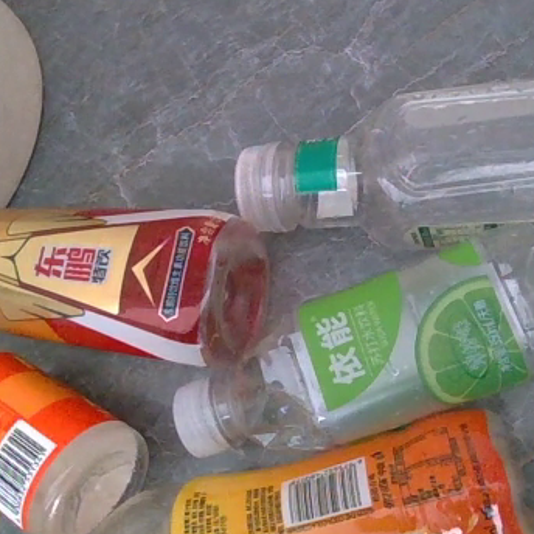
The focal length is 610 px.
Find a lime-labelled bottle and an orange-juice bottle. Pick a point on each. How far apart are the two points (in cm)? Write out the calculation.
Lime-labelled bottle: at (454, 328), depth ≈ 21.5 cm
Orange-juice bottle: at (405, 517), depth ≈ 20.1 cm
Difference across the image ≈ 6.4 cm
Depth difference = 21.5 - 20.1 = 1.4 cm
Total distance = √(difference across the image² + depth difference²) = √(6.4² + 1.4²) = 6.6 cm
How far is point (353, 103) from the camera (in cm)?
31.3
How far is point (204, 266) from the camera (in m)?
0.240
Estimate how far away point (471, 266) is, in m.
0.221
